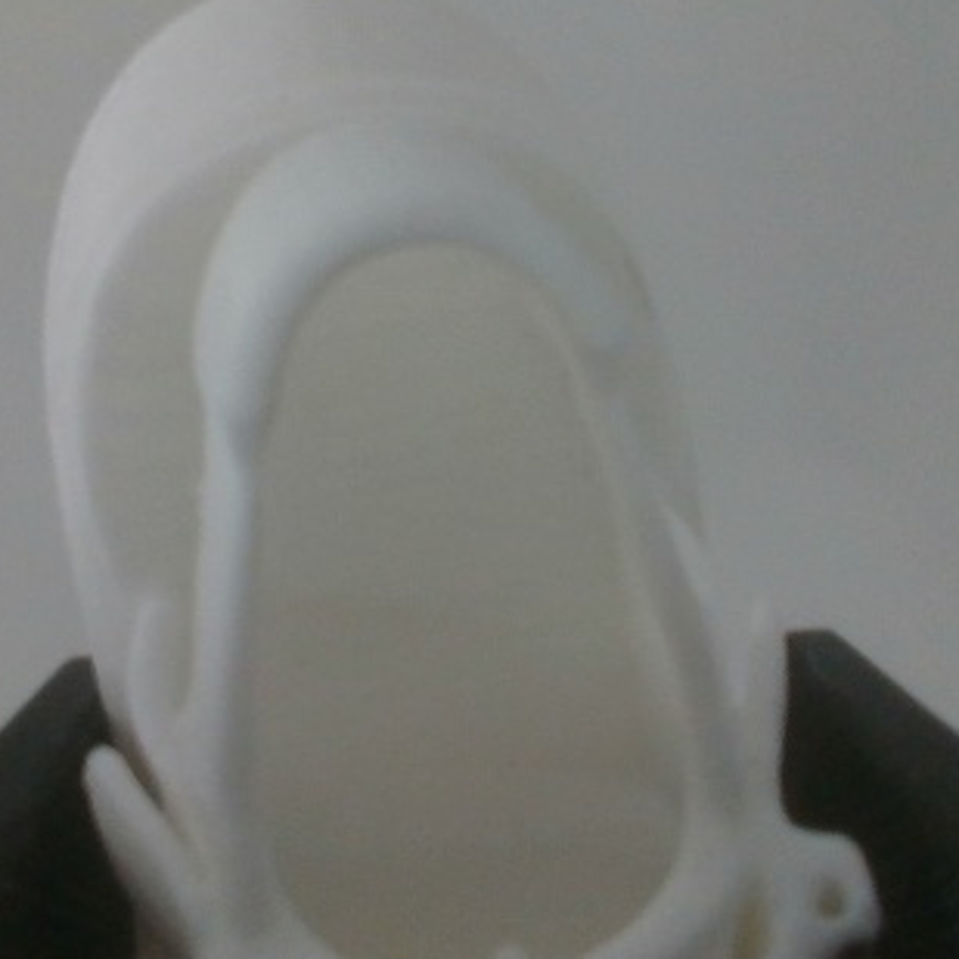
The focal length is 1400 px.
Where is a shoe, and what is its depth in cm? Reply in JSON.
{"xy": [339, 737], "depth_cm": 18.7}
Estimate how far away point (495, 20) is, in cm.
22.7
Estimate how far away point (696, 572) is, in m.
0.234
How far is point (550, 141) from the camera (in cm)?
22.9
